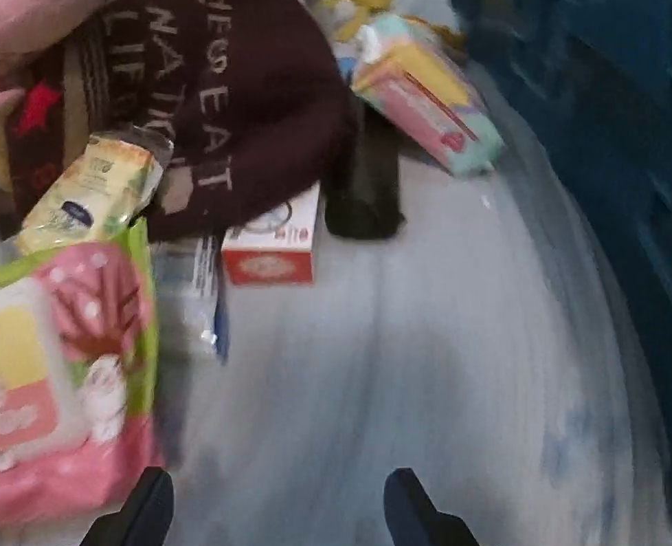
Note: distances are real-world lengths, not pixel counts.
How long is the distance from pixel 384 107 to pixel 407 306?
4.32 inches

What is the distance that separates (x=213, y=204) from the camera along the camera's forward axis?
6.86 inches

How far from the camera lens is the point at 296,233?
7.19 inches

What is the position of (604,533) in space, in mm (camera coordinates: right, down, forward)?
(109, 90, 117)

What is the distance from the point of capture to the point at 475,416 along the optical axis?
0.149 m

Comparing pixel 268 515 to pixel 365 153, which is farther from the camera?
pixel 365 153

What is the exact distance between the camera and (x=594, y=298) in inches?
7.16

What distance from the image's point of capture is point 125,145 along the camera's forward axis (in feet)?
0.530

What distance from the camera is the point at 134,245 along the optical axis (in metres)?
0.139

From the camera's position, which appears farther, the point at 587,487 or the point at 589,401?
the point at 589,401

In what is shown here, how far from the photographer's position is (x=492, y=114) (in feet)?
0.948

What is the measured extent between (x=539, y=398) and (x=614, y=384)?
42mm

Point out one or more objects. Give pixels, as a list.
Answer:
- blue bin [665, 169]

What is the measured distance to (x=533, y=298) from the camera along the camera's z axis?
0.183 m

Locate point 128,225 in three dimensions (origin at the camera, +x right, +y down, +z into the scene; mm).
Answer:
(-84, -23, 161)

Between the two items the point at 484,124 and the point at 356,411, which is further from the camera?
the point at 484,124

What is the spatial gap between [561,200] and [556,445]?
0.146 meters
